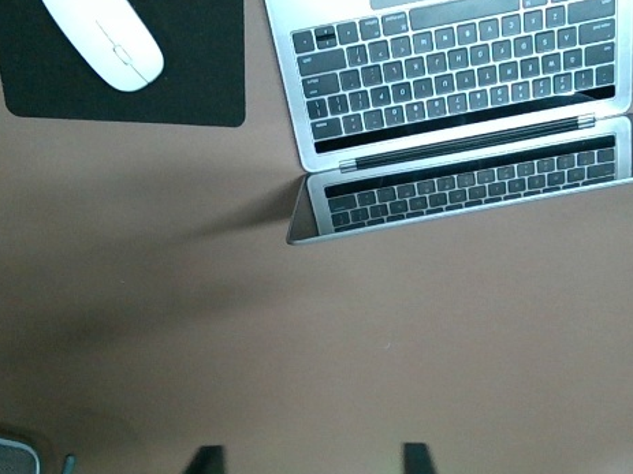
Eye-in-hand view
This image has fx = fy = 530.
(1) Any idea how far pixel 372,124 is from pixel 525,317?
A: 0.54m
B: 0.26m
Solution: B
(2) How far off is pixel 372,124 from whoever took this picture?
A: 0.28m
B: 0.16m
C: 0.48m
Solution: C
(3) distance camera pixel 486,299
A: 1.59m
B: 0.92m
C: 0.54m
Solution: C
(4) Say the depth of pixel 531,336.
A: 0.55m
B: 1.84m
C: 1.01m
Solution: A
